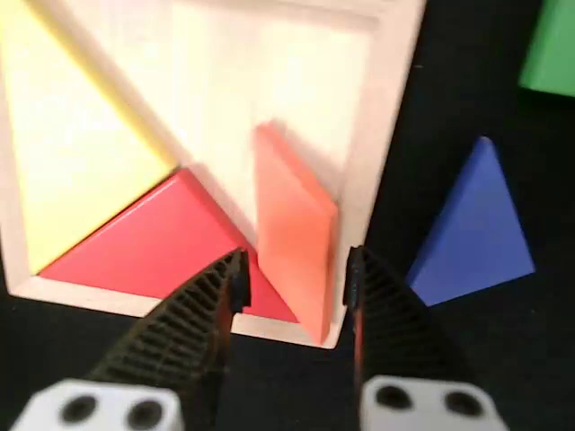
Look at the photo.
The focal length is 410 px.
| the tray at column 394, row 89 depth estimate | 12.3 cm |
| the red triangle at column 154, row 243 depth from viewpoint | 14.5 cm |
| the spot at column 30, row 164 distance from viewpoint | 13.6 cm |
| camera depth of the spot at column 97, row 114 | 12.8 cm |
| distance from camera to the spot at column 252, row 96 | 12.5 cm |
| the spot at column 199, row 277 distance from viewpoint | 11.3 cm |
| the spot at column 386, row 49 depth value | 11.7 cm |
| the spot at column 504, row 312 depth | 15.2 cm |
